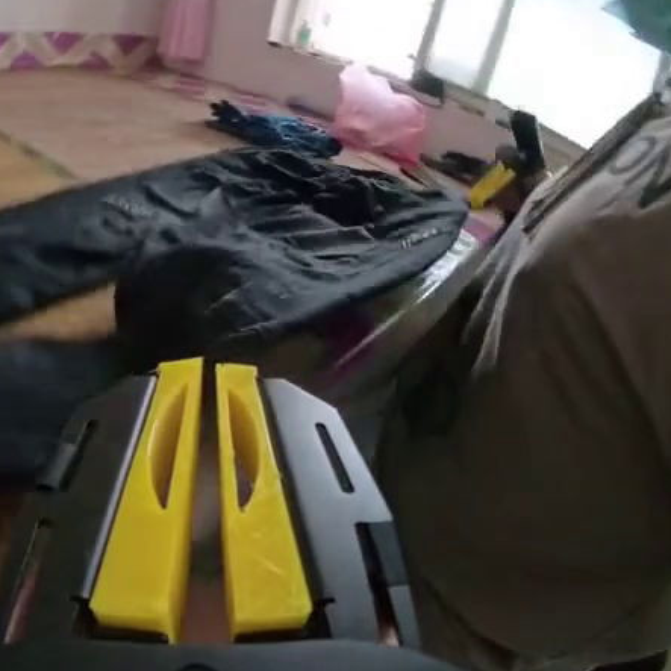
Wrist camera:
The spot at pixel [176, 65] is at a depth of 2.41 meters.
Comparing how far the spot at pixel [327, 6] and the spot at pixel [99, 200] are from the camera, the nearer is the spot at pixel [99, 200].
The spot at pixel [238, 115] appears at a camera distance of 1.21 meters.
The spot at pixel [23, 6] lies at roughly 1.48 meters from the camera.
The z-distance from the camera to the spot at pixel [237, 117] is 1.21 meters.
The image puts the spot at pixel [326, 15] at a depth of 2.11 meters.
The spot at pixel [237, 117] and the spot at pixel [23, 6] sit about 1.71 meters from each other.
